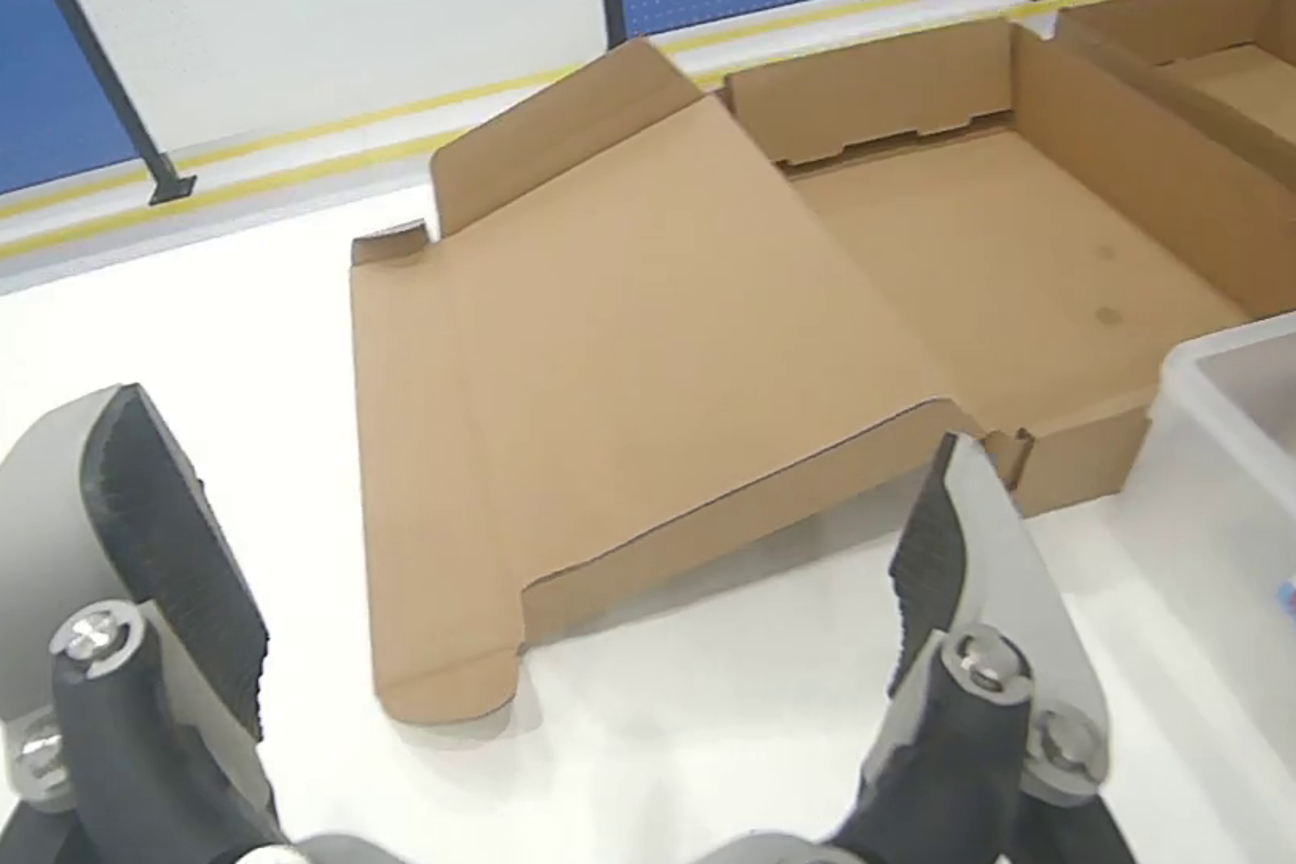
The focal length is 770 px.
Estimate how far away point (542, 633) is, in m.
0.31
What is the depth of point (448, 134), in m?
2.33
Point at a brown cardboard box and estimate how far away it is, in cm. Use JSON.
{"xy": [638, 354], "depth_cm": 38.6}
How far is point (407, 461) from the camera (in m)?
0.40
